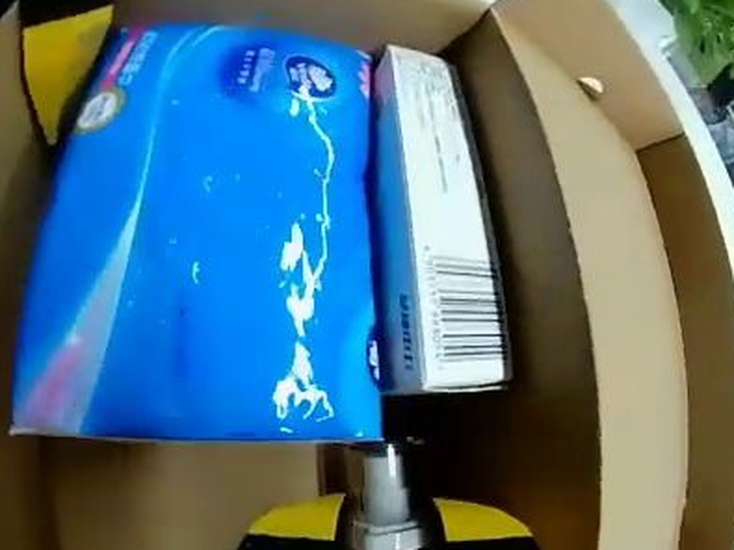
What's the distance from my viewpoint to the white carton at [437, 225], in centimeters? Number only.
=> 10.7
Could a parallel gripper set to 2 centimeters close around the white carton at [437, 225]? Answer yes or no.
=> no
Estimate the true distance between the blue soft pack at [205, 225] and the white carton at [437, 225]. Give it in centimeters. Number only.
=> 6.3
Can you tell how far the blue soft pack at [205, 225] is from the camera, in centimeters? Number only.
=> 9.1
